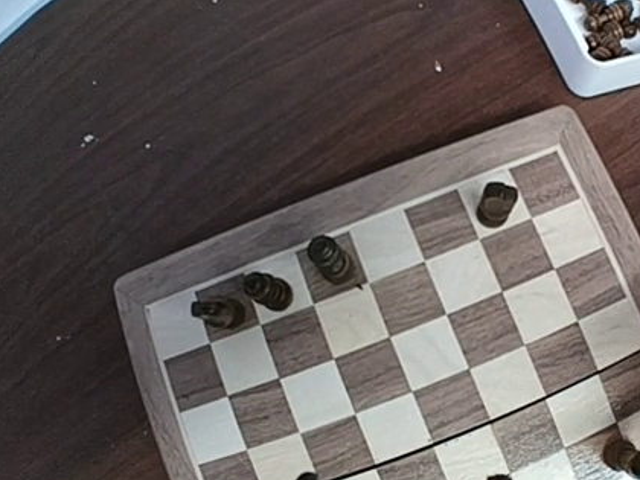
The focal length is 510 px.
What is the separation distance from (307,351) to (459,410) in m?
0.083

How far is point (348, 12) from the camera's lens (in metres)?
0.332

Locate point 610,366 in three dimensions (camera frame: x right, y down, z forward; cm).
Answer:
(14.6, 6.6, 22.6)

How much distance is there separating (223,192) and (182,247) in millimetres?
43

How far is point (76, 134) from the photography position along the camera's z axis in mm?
354

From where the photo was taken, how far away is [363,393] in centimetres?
24.9

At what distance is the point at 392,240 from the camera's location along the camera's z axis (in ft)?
0.867

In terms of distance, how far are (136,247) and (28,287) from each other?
98mm

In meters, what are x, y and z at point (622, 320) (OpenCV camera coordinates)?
(0.154, 0.043, 0.230)

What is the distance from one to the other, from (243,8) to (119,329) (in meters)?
0.239

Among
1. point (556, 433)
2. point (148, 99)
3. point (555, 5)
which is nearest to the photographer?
point (556, 433)

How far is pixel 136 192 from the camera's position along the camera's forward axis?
33.1cm

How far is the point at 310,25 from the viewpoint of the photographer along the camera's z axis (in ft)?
1.100

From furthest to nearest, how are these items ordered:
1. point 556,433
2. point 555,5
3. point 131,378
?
point 131,378 → point 555,5 → point 556,433

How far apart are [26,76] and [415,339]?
1.252ft

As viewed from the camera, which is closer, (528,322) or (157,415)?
(528,322)

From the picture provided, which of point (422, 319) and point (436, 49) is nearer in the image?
point (422, 319)

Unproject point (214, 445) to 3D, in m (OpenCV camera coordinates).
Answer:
(-0.059, 0.109, 0.257)

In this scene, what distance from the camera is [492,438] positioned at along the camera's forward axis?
0.231 m

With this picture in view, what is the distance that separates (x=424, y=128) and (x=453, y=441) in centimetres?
18.1

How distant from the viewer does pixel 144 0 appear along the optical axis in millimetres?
374

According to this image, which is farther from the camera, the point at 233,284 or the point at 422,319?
the point at 233,284

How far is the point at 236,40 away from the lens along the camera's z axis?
1.130 ft
